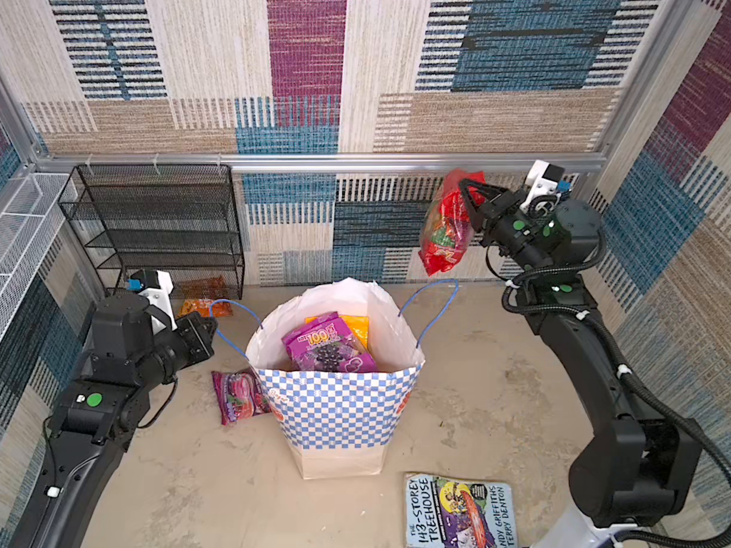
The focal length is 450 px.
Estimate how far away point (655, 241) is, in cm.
85.8
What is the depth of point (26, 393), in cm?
92.8
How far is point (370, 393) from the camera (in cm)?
73.1
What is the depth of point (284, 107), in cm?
90.2
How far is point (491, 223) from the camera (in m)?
0.678
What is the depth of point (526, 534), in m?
0.834
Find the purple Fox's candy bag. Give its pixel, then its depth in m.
(240, 397), 0.980 m
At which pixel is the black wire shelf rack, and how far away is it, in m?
(181, 222), 1.117 m
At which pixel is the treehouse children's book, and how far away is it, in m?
(444, 513), 0.830 m
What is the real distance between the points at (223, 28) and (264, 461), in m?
0.809
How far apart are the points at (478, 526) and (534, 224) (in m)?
0.534
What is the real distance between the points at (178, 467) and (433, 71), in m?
0.919
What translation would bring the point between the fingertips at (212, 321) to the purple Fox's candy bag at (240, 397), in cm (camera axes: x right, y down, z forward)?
0.7, 15.9, 26.6
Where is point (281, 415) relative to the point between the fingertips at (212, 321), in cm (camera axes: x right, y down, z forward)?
10.5, 16.2, 7.3
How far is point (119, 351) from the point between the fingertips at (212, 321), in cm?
22.7
